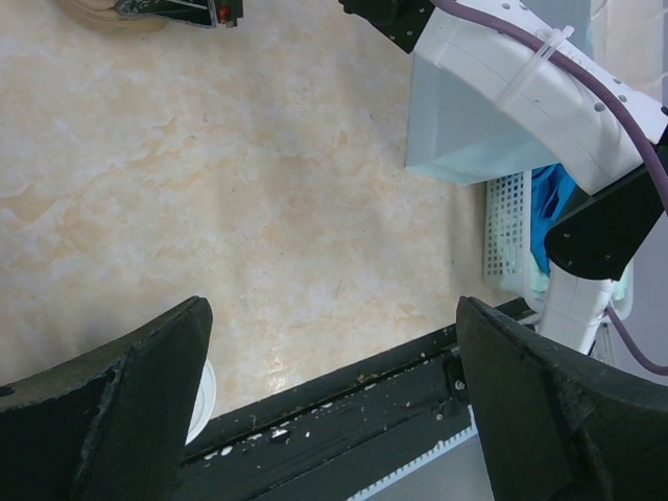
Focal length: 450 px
If I drew a straight line from pixel <119, 266> to pixel <641, 296>, how long would it be?
1: 21.5 cm
2: 42.0 cm
3: 82.1 cm
3: 82.1 cm

How far away does pixel <119, 266> sit from the point where this was shot?
1: 89.0 cm
2: 43.2 cm
2: 43.2 cm

So how far away from us is pixel <641, 296> in this picture?
1: 688.4 cm
2: 161.1 cm
3: 333.0 cm
4: 77.9 cm
4: 77.9 cm

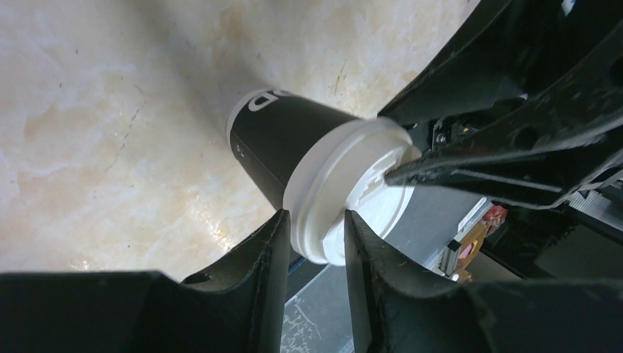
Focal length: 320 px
If I drew a straight line from pixel <214, 278> to pixel <433, 18>, how long would it be?
1: 139.4 cm
2: 87.4 cm
3: 54.8 cm
4: 34.3 cm
4: 34.3 cm

How far away does pixel <417, 132> sit from the point where this was shot?
1: 10.9 cm
2: 41.4 cm
3: 21.3 cm
2: 41.4 cm

So how far away from us is pixel <433, 18> in this picture?
1: 7.3 cm
2: 32.3 cm
3: 67.8 cm
4: 15.4 cm
2: 32.3 cm

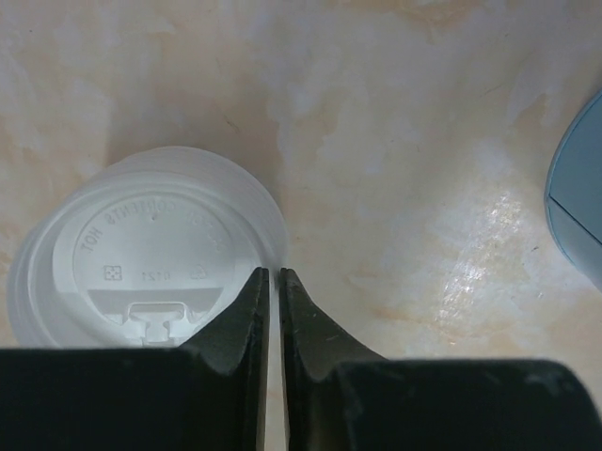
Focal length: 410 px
If I drew a straight line from pixel <397, 27> to pixel <4, 201>, how long would it be?
1: 65.2 cm
2: 36.5 cm
3: 11.4 cm
4: 20.4 cm
4: 20.4 cm

How far away does pixel <274, 103> sit from the point where this was shot?
1: 16.1 cm
2: 24.5 cm
1: 16.1 cm

So how far away from us is pixel <477, 332> in this picture?
1: 5.3 cm
2: 12.7 cm
3: 8.2 cm
4: 19.5 cm
4: 19.5 cm

